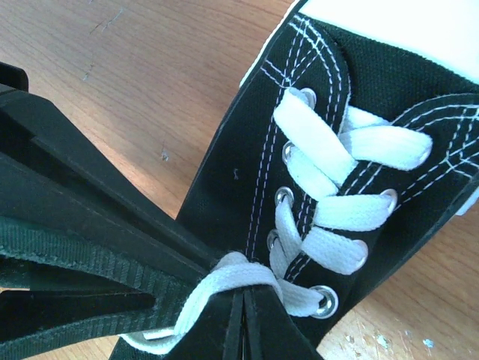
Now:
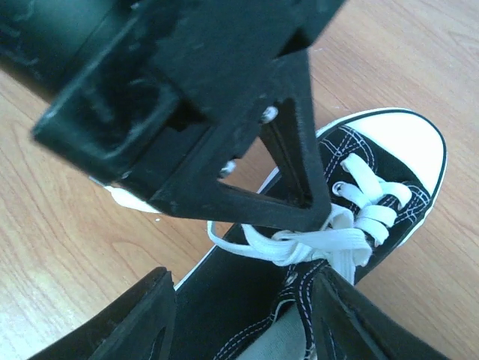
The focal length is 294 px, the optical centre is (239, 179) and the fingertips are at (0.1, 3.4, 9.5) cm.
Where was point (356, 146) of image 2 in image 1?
[312, 56]
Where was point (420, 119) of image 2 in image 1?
out of view
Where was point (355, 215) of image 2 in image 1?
[309, 224]
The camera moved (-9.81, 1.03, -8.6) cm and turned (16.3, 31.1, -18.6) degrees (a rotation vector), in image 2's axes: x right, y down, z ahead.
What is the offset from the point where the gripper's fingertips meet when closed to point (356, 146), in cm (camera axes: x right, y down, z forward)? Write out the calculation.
Same point in image 1: (312, 56)
Lens distortion: small
With the camera's turn undone = (312, 56) rotated by (-16.3, -31.1, 18.6) degrees = (171, 149)
Disparity in x = 171 − 356 = -185 px
Pixels from centre = 171 − 239 = -68 px
Depth = (focal length × move right − pixels from centre × move ahead) ÷ disparity = (294 × (-9.81) − (-68) × (-8.6)) ÷ (-185) = (-2884.14 − 584.8) ÷ (-185) = -3468.94 ÷ (-185) = 18.8 cm
Right of the camera = (x − centre x) × depth ÷ focal length = (356 − 239) × 18.8 ÷ 294 = 7.5 cm
Down from the camera = (y − centre y) × depth ÷ focal length = (146 − 179) × 18.8 ÷ 294 = -2.1 cm
Offset = (right, down, depth) − fingertips = (7.5, -2.1, 18.8) − (0.1, 3.4, 9.5) = (7.4, -5.5, 9.3) cm
Between the fingers? no
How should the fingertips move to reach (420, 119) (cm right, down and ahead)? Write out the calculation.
Same point in image 1: out of view, so can't triangulate
Depth ≈ 19.9 cm
Right of the camera ≈ 12.4 cm
Down from the camera ≈ -4.1 cm
Offset = (right, down, depth) − fingertips = (12.4, -4.1, 19.9) − (0.1, 3.4, 9.5) = (12.3, -7.5, 10.4) cm
Between the fingers? no
